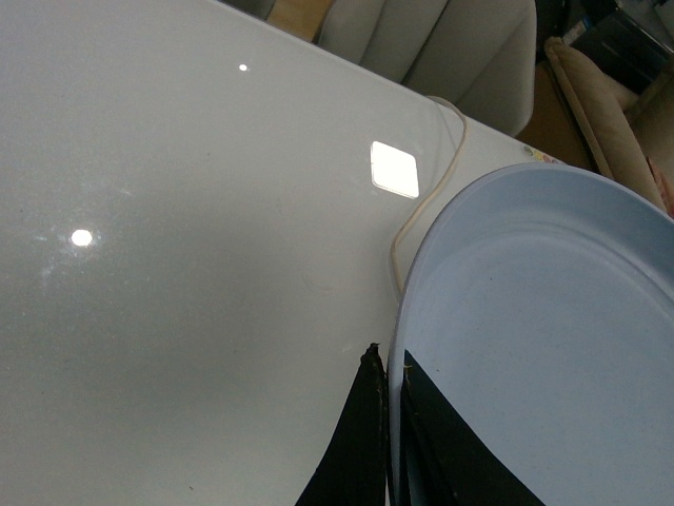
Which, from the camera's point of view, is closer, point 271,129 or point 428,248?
point 428,248

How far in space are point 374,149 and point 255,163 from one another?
0.187m

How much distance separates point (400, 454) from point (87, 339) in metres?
0.302

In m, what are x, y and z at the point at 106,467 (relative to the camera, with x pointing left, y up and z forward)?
(0.157, -0.142, 0.284)

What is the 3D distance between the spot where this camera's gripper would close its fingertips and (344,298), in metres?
0.342

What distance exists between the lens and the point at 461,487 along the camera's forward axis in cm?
6.2

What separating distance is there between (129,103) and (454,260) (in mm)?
416

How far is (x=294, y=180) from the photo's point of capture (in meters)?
0.484

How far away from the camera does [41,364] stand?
0.291 metres

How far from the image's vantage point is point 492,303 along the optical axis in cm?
13.8

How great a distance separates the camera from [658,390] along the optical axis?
0.490 feet

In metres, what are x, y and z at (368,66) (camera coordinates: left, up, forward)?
(-0.058, 0.363, 0.795)

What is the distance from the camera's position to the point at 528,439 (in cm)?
12.2

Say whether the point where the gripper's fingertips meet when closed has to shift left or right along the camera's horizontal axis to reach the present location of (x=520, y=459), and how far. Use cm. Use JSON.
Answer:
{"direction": "right", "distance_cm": 4.3}

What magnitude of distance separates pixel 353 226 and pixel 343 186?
57 mm

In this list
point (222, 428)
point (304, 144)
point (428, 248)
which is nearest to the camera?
point (428, 248)

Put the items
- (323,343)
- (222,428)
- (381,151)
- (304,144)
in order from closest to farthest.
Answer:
(222,428)
(323,343)
(304,144)
(381,151)

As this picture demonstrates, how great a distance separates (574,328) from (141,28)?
1.766 feet

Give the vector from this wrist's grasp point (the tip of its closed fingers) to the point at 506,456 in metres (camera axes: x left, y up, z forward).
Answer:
(-0.038, -0.034, 0.014)

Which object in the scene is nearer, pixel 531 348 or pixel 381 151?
pixel 531 348

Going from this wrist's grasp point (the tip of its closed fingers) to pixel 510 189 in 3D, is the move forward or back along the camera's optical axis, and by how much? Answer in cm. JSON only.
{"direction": "forward", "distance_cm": 3.4}

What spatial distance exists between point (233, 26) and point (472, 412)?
59.1 centimetres

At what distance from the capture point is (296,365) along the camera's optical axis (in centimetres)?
38.4

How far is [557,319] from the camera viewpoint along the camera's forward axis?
147 millimetres

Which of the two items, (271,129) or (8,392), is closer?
(8,392)

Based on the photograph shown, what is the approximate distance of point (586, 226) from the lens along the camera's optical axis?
163 mm

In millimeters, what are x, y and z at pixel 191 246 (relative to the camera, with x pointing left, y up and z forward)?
(135, 11, 386)
